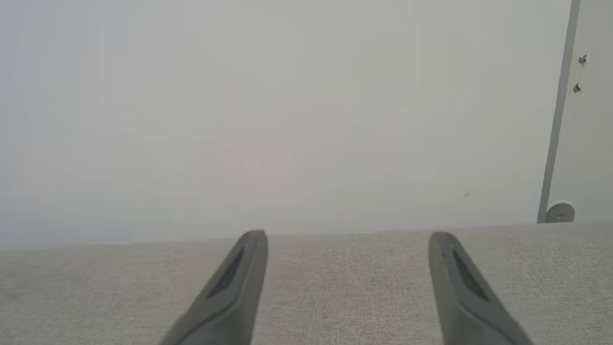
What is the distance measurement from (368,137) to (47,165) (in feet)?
1.484

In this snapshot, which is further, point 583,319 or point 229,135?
point 229,135

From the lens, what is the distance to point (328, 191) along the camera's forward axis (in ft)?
1.878

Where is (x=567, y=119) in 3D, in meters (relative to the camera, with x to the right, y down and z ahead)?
(0.348, -0.070, 0.516)

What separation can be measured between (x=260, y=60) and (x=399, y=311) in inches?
13.52

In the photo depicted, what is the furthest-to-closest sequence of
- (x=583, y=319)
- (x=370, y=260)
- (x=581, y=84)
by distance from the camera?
(x=581, y=84) > (x=370, y=260) > (x=583, y=319)

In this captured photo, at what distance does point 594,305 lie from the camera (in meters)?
0.280

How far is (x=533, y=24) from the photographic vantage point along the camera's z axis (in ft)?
1.484

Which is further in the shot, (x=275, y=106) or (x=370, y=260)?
(x=275, y=106)

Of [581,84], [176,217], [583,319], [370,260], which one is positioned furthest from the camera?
[176,217]

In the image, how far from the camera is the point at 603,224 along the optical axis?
0.387 meters

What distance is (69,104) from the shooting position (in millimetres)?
562

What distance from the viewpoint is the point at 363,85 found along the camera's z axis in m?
0.507

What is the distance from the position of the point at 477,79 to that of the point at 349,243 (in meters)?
0.265

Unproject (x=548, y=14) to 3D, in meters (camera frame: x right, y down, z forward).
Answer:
(0.279, -0.182, 0.446)

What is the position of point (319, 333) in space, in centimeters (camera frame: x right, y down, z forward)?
(0.9, 11.3, 28.8)

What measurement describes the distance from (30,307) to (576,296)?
449 millimetres

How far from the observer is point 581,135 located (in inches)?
20.63

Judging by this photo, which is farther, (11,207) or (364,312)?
(11,207)

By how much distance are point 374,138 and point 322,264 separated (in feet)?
0.725

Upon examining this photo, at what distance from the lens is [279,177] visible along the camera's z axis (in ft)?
1.877

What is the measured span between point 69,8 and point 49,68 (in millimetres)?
85

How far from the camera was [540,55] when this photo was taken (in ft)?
1.534
